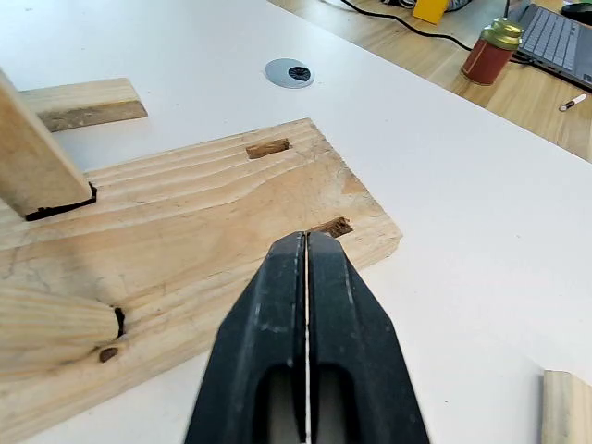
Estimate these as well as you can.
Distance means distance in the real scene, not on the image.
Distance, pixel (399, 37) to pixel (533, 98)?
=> roughly 0.232 metres
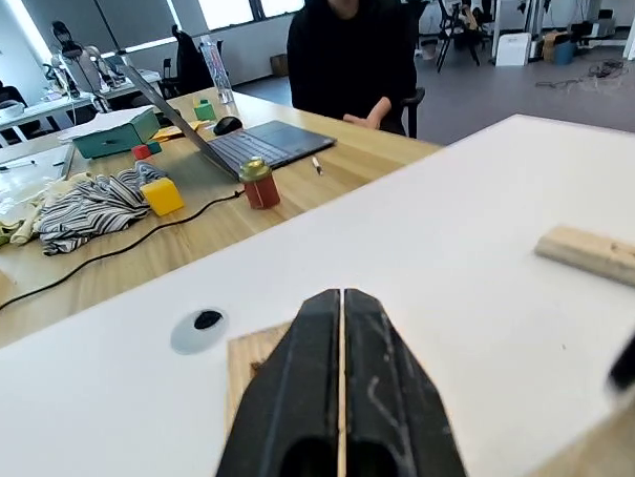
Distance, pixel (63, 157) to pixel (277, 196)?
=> roughly 0.835 metres
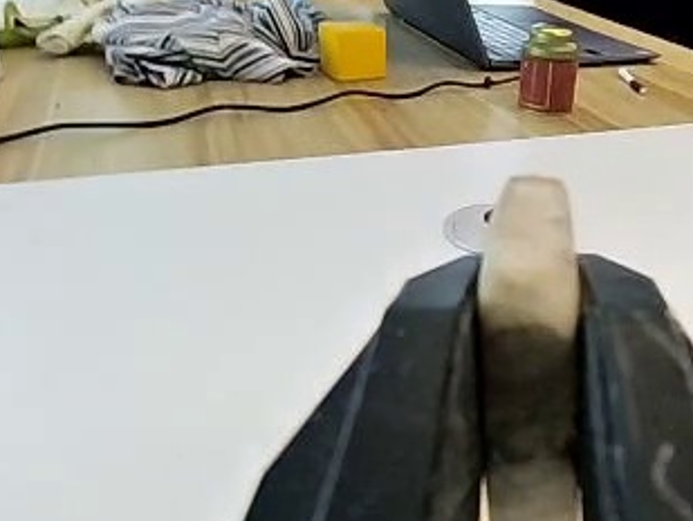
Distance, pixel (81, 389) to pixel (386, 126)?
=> roughly 0.278 metres
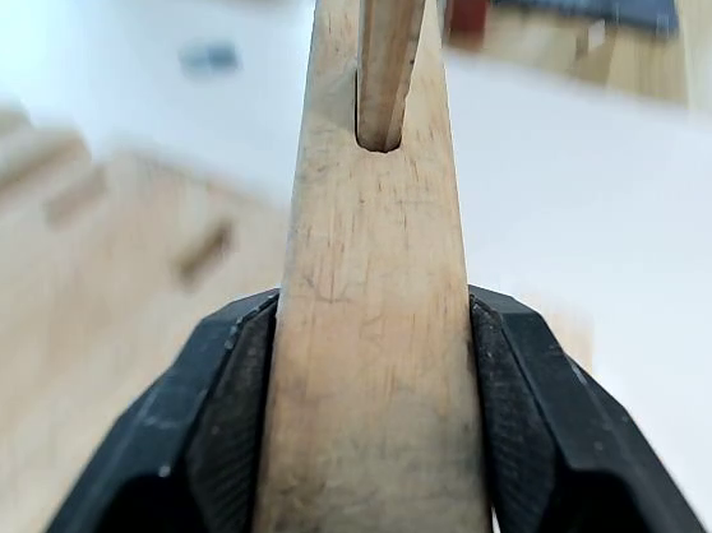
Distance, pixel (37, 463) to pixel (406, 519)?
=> roughly 0.171 metres
